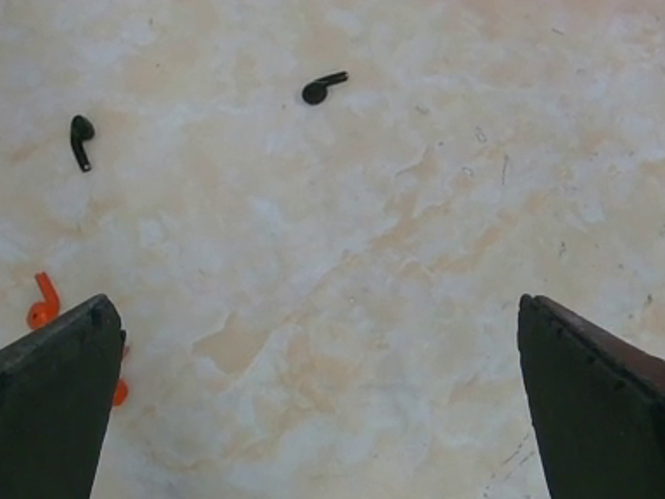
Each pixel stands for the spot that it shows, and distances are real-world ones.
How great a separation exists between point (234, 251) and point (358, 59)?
14.2 cm

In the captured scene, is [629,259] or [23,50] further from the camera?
[23,50]

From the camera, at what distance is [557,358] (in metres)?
0.125

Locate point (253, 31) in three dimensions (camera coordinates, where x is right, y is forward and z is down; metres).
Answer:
(-0.050, 0.416, -0.136)

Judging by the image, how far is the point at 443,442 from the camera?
0.350 metres

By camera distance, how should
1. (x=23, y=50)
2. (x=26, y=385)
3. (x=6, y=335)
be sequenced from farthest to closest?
1. (x=23, y=50)
2. (x=6, y=335)
3. (x=26, y=385)

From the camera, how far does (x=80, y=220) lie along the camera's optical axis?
1.236 feet

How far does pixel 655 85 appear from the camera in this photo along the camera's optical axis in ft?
1.359

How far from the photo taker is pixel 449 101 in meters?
0.406

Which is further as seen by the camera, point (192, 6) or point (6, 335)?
point (192, 6)

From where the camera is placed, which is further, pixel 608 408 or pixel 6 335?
pixel 6 335

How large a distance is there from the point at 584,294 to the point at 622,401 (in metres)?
0.293

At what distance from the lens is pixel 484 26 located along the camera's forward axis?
1.386ft

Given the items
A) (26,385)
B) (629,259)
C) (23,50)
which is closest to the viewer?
(26,385)

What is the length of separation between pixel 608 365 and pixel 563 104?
0.336 metres

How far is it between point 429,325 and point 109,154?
20.7 centimetres

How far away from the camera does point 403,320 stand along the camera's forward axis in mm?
367

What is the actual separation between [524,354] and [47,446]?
9.6cm

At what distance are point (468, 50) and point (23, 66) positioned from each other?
0.901 feet

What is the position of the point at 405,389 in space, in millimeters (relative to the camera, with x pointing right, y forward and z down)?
(38, 357, 73)

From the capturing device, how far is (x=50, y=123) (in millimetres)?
393

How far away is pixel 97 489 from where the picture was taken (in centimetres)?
33.7

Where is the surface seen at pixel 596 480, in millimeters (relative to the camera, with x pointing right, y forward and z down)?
(42, 109, 37)
